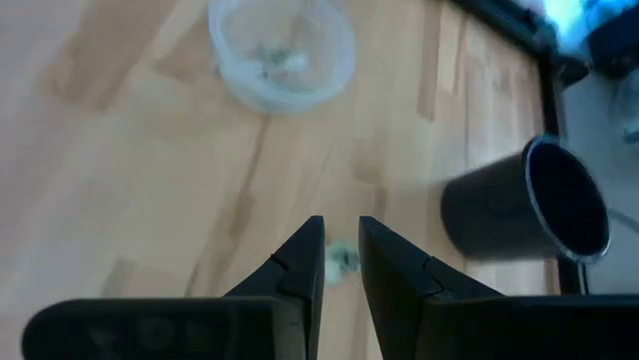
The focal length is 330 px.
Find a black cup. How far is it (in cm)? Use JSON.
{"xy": [524, 211], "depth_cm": 23.0}
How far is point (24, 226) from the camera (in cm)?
17.4
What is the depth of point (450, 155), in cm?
33.6
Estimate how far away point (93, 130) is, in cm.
20.3
